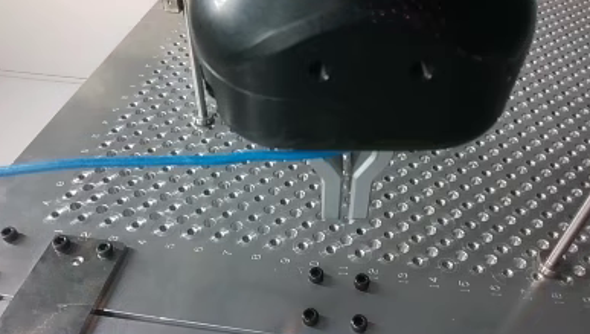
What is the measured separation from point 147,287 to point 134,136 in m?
0.160

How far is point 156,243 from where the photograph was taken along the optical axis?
325mm

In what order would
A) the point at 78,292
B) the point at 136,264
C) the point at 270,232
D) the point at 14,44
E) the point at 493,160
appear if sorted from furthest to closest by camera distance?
the point at 14,44 > the point at 493,160 > the point at 270,232 > the point at 136,264 > the point at 78,292

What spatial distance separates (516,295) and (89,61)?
169.4cm

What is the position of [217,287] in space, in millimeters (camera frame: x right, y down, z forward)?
(-50, 78, 299)

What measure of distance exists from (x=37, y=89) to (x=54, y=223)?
5.271 feet

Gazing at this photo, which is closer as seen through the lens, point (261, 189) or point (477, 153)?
point (261, 189)

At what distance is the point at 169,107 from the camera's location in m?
0.444

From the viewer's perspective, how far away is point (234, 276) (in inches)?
12.00

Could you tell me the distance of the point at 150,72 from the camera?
1.606 feet

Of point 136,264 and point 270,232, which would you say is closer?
point 136,264

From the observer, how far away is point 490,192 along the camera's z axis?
1.220 ft

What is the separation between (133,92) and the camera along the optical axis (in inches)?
18.18

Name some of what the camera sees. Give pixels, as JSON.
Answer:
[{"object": "blue cable", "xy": [171, 160]}]

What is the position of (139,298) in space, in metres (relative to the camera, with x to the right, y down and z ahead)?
(-0.097, 0.082, 0.292)

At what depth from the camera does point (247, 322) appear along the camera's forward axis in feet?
0.921

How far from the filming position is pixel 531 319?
0.285 meters

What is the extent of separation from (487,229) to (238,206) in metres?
0.186
